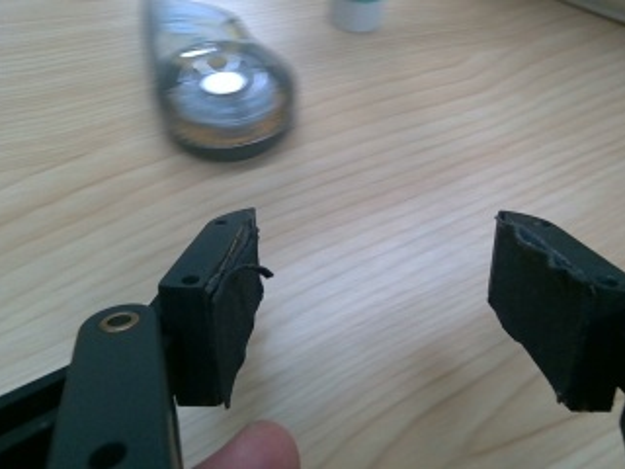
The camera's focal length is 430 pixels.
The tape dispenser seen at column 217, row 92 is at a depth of 0.143 m.
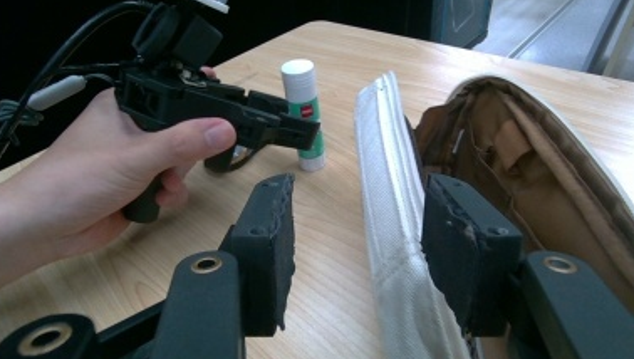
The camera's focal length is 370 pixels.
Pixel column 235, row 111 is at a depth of 0.232 m.
